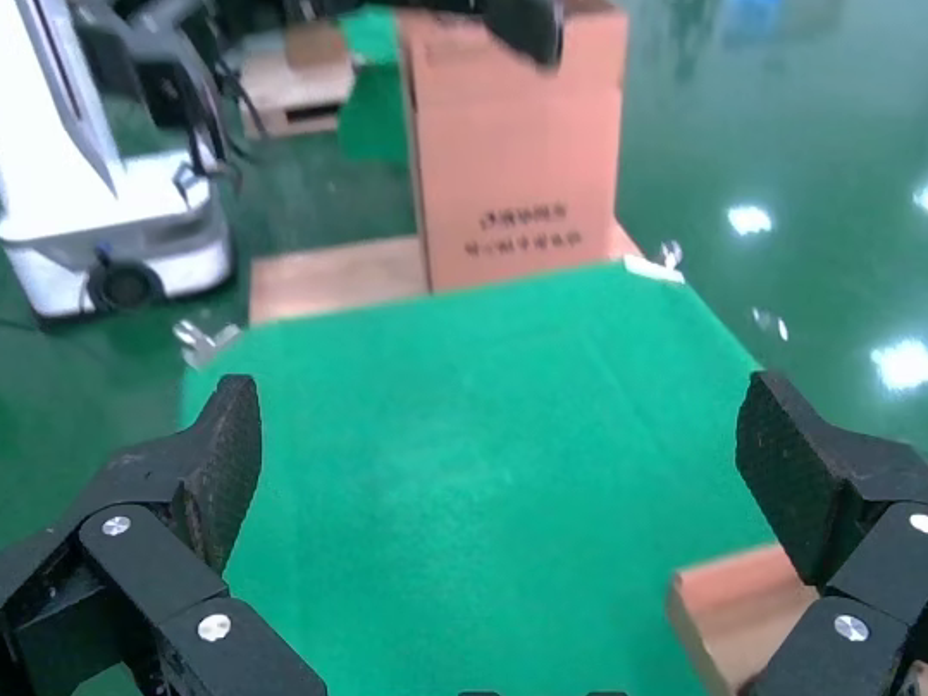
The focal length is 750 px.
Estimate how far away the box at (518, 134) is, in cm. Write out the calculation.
Physical size ≈ 42.3 cm
Edges: (410, 150), (619, 120)
Size in pixels = sqrt((619 - 410)^2 + (150 - 120)^2) = 211 px
Depth = focal length * physical size / size in pixels = 750 * 42.3 / 211 = 150.4 cm
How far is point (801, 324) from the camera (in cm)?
185.2
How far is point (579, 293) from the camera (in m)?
0.909
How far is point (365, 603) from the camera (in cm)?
58.8
